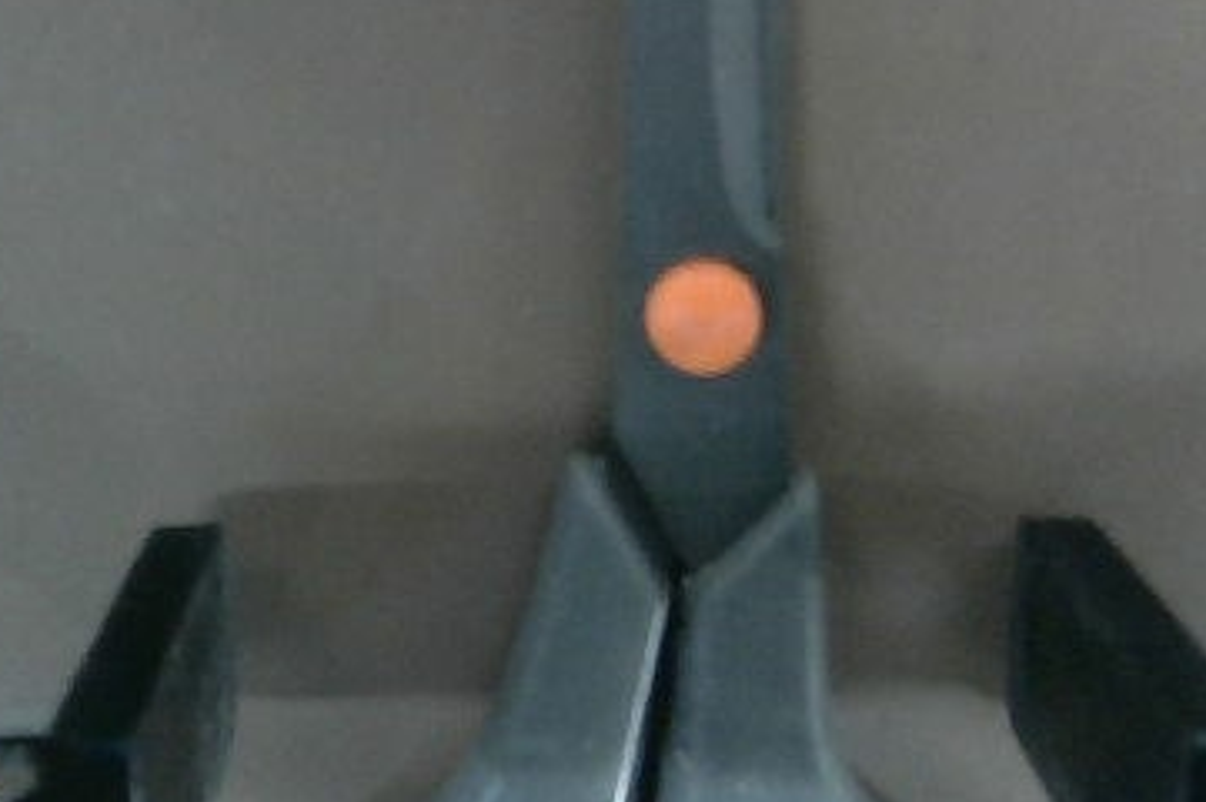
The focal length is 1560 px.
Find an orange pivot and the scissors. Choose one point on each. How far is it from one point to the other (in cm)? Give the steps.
Orange pivot: pixel (703, 312), depth ≈ 13.5 cm
Scissors: pixel (653, 796), depth ≈ 14.4 cm
Offset in the image plane ≈ 4.5 cm
Depth offset = 14.4 − 13.5 = 0.9 cm
Straight-line distance = √(offset in the image plane² + depth offset²) = √(4.5² + 0.9²) = 4.6 cm
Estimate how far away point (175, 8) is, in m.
0.136
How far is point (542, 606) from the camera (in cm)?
14.1
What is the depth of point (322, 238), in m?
0.140
